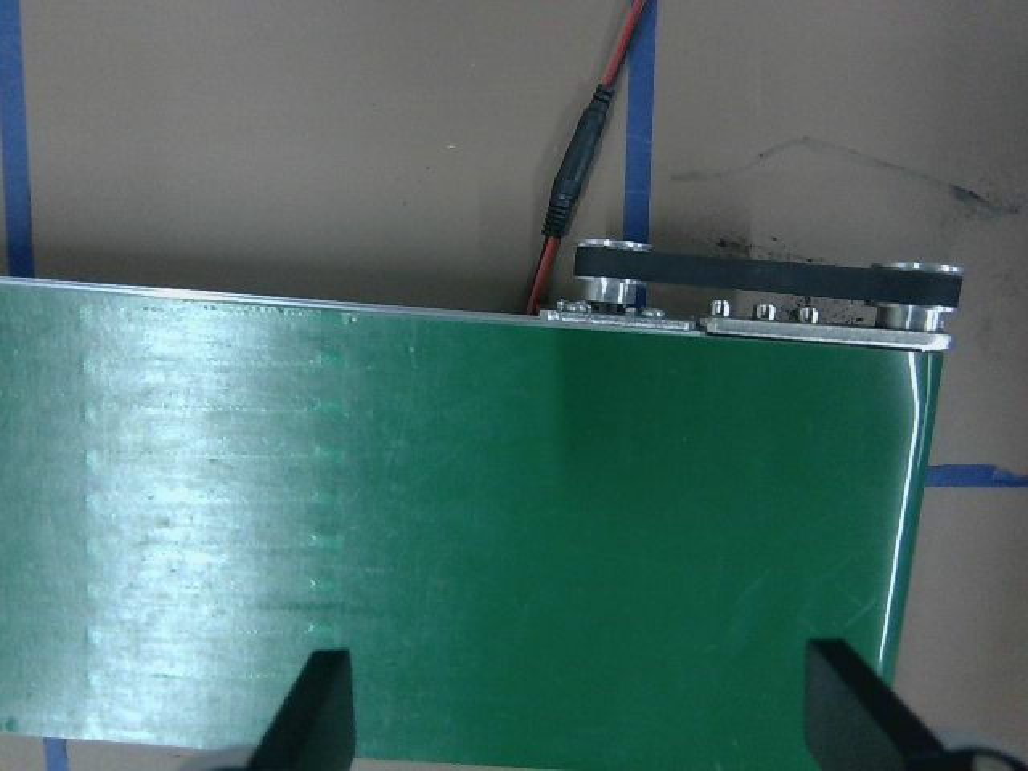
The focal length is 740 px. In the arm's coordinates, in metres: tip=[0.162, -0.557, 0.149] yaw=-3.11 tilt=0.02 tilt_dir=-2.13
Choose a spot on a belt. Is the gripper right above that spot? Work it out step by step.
Belt: at (481, 529)
Where the gripper would land: (553, 545)
Gap right in the picture ≈ -0.024 m
Gap up in the picture ≈ 0.006 m
Picture right, in the arm's axes = (cos(yaw), sin(yaw)) = (cos(-3.11), sin(-3.11)) = (-1.000, -0.032)
Picture up, in the arm's axes = (-sin(yaw), cos(yaw)) = (0.032, -1.000)
Move = gap right × picture right + gap up × picture up = -0.024 × (-1.000, -0.032) + 0.006 × (0.032, -1.000) = (0.024, -0.005) m
Goal = tip + move = (0.162, -0.557) + (0.024, -0.005) = (0.186, -0.562) m
Distance to move = √(0.024² + (-0.005)²) = 0.025 m
Lined up (within 0.02 m)? 0.025 ≥ 0.02, so no
